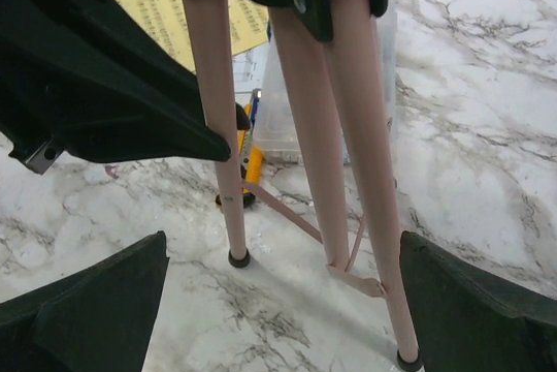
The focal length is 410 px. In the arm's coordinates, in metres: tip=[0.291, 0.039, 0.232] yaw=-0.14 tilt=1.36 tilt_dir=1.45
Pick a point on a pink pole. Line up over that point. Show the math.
Pink pole: pixel (207, 19)
Where the gripper would land: (323, 335)
Error right in the picture ~ -0.014 m
Error up in the picture ~ 0.052 m
Picture right, in the arm's axes = (cos(yaw), sin(yaw)) = (cos(-0.14), sin(-0.14)) = (0.990, -0.140)
Picture up, in the arm's axes = (-sin(yaw), cos(yaw)) = (0.140, 0.990)
Move = error right * picture right + error up * picture up = -0.014 * (0.990, -0.140) + 0.052 * (0.140, 0.990) = (-0.007, 0.053) m
Target = tip + move = (0.291, 0.039) + (-0.007, 0.053) = (0.284, 0.092) m
Distance to move = sqrt((-0.007)**2 + 0.053**2) = 0.053 m
Lined up to begin with (within 0.02 m)? 0.053 >= 0.02, so no
